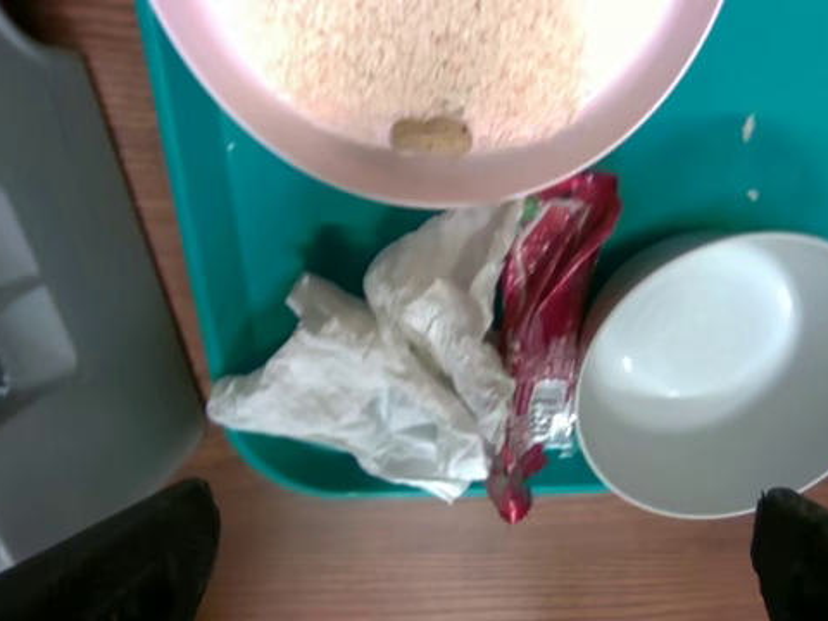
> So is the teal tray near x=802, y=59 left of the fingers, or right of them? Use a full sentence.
In the photo, the teal tray near x=802, y=59 is found to the right of the gripper.
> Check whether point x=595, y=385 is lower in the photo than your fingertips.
No.
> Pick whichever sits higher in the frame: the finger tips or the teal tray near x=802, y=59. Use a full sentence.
In the frame, the teal tray near x=802, y=59 appears higher than the finger tips.
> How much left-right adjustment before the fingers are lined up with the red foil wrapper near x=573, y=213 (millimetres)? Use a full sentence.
The sideways correction needed to align the end effector with the red foil wrapper near x=573, y=213 is 33 mm right.
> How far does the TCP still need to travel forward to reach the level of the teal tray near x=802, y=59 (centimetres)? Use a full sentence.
Looking down the gripper's axis, the fingertips are behind the teal tray near x=802, y=59 by 15.4 cm.
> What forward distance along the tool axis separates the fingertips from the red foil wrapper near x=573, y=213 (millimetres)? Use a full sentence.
Ignoring sideways offset, the red foil wrapper near x=573, y=213 is ahead of the fingertips along the gripper's pointing direction by 135 mm.
